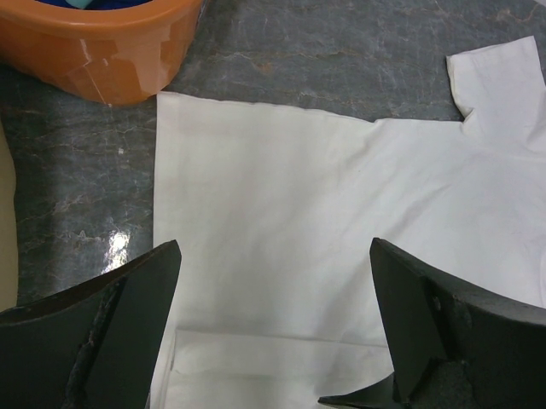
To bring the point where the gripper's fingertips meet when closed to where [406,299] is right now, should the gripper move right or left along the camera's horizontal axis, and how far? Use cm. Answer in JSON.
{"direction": "right", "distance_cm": 4.3}

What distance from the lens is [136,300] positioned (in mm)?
103

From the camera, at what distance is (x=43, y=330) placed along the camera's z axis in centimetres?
6.3

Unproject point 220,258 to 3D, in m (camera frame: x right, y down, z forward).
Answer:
(-0.057, 0.052, 0.331)

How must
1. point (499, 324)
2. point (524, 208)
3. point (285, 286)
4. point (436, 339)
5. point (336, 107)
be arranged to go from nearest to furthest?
point (499, 324) < point (436, 339) < point (285, 286) < point (336, 107) < point (524, 208)

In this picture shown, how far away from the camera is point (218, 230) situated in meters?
0.334

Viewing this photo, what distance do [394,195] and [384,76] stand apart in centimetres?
15.1

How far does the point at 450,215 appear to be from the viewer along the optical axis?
16.85 inches

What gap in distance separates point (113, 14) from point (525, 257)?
56.0 cm

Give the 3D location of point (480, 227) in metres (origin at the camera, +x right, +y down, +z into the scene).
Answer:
(0.272, 0.029, 0.445)

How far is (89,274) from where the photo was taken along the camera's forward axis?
29.3 cm

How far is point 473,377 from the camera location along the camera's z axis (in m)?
0.072

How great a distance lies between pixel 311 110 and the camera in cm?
37.8

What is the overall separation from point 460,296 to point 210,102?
31.1 cm

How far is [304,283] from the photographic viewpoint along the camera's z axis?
1.178 feet

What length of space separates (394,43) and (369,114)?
108mm

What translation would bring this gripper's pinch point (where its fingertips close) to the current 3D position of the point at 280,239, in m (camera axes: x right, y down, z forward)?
(0.004, 0.017, 0.204)

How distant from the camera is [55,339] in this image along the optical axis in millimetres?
66

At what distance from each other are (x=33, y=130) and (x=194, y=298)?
0.206 m

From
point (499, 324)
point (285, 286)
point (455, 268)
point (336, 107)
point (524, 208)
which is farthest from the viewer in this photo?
point (524, 208)

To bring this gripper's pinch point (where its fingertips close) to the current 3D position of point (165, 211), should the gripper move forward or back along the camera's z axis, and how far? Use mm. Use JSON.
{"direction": "forward", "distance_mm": 169}

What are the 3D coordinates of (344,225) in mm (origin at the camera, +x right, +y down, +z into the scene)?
(75, 22, 380)

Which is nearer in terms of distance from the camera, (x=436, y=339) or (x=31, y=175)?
(x=436, y=339)

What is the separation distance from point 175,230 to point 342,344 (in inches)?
8.61

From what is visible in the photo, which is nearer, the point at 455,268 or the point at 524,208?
the point at 455,268

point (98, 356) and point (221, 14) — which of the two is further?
point (221, 14)

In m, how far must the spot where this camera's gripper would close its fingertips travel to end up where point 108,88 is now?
0.193
